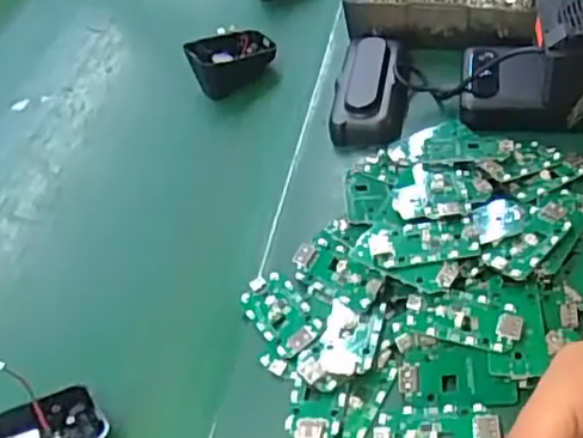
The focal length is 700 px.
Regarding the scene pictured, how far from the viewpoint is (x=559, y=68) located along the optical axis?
1.454 feet

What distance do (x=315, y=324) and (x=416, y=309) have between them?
6.0 centimetres

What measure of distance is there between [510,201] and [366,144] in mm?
125

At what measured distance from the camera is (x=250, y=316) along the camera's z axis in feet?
1.453

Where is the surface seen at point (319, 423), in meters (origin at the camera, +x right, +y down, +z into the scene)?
(0.017, 0.106, 0.383)

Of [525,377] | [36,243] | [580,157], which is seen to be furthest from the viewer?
[36,243]

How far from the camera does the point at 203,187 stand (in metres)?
0.570

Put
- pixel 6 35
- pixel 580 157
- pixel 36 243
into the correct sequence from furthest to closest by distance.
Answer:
pixel 6 35, pixel 36 243, pixel 580 157

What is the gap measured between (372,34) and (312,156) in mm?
123

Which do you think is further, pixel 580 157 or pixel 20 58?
pixel 20 58

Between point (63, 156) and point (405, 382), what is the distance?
0.343 m

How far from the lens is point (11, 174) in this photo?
23.30 inches

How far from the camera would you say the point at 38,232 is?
0.545 metres

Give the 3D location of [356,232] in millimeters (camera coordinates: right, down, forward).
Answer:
(42, 8, 436)

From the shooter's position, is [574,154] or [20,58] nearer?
[574,154]

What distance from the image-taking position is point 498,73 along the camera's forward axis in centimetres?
47.6

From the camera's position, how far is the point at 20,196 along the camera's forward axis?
57.6 centimetres

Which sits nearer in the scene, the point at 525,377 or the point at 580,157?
the point at 525,377

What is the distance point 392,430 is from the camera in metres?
0.374

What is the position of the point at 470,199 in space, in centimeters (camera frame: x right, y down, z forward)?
(11.4, -1.2, 43.3)

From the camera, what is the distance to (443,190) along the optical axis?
44.4 centimetres

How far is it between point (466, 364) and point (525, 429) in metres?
0.130

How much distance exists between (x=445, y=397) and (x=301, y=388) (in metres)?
0.078
